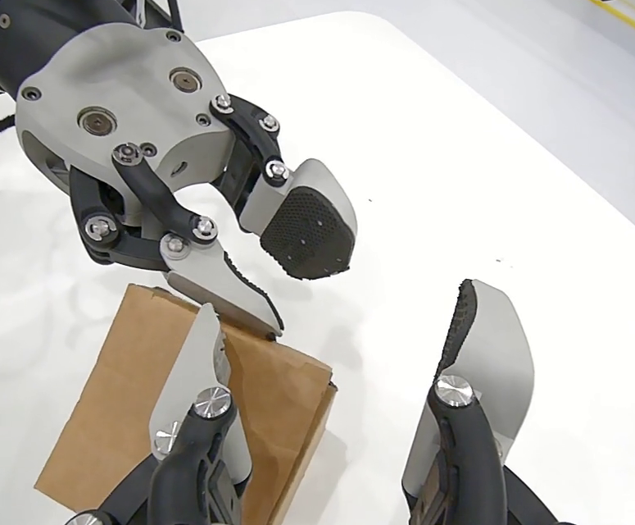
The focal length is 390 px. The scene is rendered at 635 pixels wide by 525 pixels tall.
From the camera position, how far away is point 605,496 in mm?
199

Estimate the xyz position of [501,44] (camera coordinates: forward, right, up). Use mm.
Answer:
(1869, 848, 1023)

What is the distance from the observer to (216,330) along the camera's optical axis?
0.363 ft

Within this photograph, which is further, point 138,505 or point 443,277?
point 443,277

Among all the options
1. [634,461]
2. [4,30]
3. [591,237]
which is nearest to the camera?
[4,30]

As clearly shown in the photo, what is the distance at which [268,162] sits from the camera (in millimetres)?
161

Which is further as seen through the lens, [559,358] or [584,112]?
[584,112]

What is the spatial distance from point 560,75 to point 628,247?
1.840 metres

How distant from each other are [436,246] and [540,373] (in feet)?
0.384

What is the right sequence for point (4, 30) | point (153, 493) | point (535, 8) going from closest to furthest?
1. point (153, 493)
2. point (4, 30)
3. point (535, 8)

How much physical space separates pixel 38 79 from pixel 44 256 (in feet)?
0.622

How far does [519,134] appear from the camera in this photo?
384mm

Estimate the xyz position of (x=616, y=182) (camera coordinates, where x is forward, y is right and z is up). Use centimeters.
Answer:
(136.1, 106.7, 29.1)

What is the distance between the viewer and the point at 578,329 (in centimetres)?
26.3

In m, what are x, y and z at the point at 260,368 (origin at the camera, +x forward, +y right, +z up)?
(0.125, -0.021, -0.035)

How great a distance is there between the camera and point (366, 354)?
0.813 feet

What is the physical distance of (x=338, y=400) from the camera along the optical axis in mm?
230

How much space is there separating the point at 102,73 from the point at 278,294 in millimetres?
161

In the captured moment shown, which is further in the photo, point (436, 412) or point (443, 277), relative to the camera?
point (443, 277)

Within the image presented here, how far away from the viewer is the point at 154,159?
0.472ft

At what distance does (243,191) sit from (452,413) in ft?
0.455

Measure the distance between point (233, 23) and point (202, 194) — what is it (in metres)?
1.864

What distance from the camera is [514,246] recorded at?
30.3 cm
